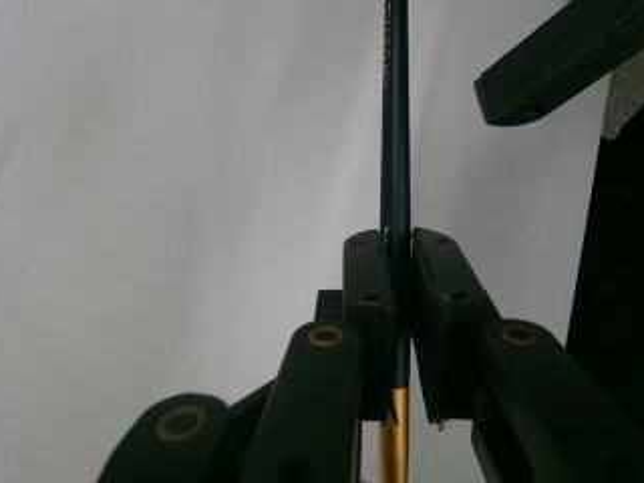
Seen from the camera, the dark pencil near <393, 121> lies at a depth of nine centimetres.
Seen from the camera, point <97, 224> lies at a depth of twenty-two centimetres.
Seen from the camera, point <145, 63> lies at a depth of twenty-four centimetres.
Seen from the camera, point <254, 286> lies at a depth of twenty-two centimetres.
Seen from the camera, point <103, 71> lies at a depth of twenty-four centimetres.
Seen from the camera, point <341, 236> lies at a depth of twenty-two centimetres.
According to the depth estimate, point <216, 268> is twenty-two centimetres from the camera.
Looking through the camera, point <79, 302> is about twenty-one centimetres away.
